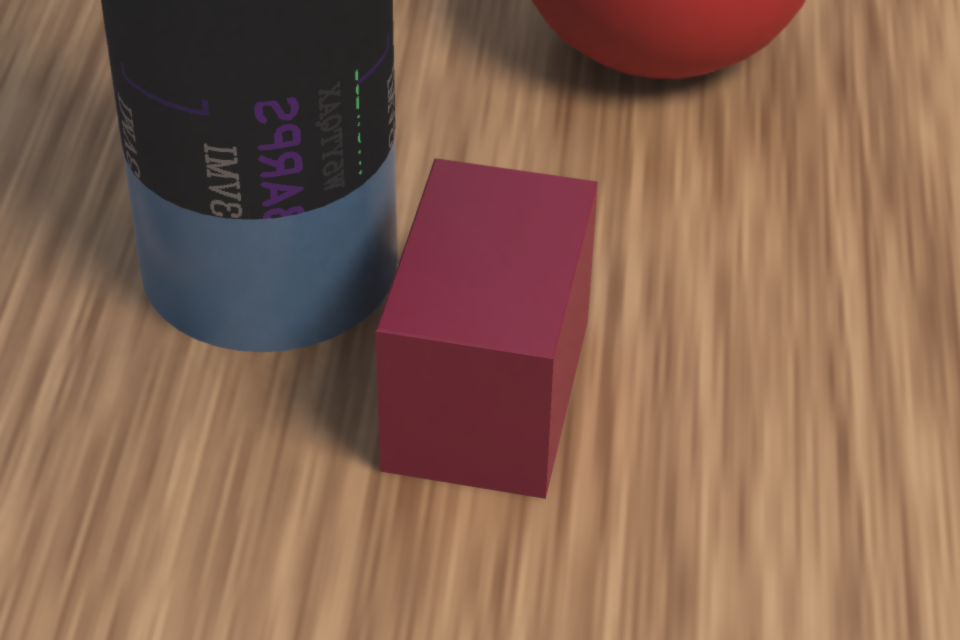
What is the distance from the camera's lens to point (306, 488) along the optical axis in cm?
42.9

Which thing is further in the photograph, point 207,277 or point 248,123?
point 207,277

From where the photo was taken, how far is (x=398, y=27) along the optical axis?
543 millimetres

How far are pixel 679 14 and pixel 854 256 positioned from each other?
0.07 m

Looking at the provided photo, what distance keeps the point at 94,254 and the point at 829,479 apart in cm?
17.8

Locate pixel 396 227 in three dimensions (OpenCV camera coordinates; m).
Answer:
(-0.019, -0.021, 0.470)

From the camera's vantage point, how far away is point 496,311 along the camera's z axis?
40.6 centimetres

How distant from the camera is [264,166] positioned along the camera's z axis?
419mm

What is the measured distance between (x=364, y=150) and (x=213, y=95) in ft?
0.13

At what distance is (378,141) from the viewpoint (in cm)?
43.5

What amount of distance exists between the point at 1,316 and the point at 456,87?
133 mm

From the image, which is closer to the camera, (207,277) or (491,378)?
(491,378)

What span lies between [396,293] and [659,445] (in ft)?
0.23

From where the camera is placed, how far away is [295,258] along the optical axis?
0.44m

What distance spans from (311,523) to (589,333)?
82mm

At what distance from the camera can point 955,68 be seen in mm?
534

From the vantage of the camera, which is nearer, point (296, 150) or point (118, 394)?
point (296, 150)

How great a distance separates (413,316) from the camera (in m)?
0.40

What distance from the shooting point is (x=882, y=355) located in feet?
1.50

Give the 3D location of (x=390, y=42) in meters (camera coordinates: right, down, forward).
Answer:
(-0.019, -0.058, 0.427)

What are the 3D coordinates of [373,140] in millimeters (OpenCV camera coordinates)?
(-23, -38, 433)
